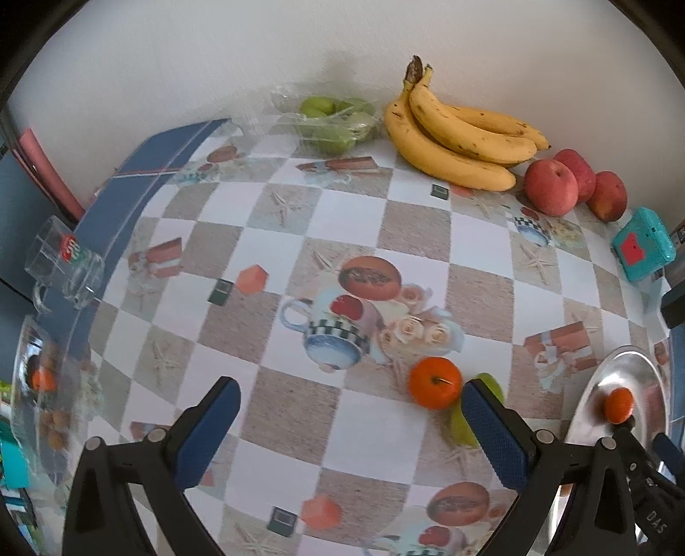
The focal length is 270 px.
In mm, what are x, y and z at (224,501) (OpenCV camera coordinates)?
(-95, 172, 137)

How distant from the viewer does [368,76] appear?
1.007 feet

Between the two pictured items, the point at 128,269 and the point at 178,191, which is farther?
the point at 178,191

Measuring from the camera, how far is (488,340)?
0.620ft

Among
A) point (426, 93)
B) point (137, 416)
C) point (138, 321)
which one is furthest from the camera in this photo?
point (426, 93)

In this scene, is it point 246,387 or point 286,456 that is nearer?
point 286,456

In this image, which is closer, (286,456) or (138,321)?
(286,456)

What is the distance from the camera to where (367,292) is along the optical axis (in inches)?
8.51

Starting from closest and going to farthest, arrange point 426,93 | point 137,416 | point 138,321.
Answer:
point 137,416 < point 138,321 < point 426,93

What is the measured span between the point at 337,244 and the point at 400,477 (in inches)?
7.87

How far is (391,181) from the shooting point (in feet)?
0.902

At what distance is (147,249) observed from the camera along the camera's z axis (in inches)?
10.19

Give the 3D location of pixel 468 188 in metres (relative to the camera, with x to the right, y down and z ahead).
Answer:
(0.144, -0.107, 0.271)

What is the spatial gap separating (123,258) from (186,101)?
0.351 m

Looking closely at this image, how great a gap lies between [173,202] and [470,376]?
1.232 feet

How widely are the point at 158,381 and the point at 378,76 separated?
45.9cm

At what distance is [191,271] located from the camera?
23.9 centimetres

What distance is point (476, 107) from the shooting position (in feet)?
0.957

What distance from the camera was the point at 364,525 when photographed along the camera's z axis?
0.127 m

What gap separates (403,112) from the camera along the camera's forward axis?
0.257 meters

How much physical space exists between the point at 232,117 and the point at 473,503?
2.023ft

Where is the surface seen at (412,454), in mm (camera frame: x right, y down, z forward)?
(50, 125, 154)

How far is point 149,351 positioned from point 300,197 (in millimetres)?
219
